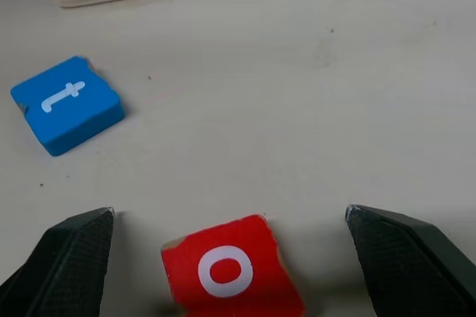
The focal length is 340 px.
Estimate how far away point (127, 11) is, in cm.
14.3
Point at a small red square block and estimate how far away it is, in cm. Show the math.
Position in the image: (232, 285)
Edge pixels: (176, 303), (282, 266)
Size in the image = √((282 - 176)² + (303 - 266)²) = 112 px
Real size ≈ 2.9 cm
Distance from the camera = focal length · real size / size in the image = 340 · 2.9 / 112 = 8.8 cm
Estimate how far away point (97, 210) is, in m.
0.098
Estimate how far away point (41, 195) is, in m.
0.106
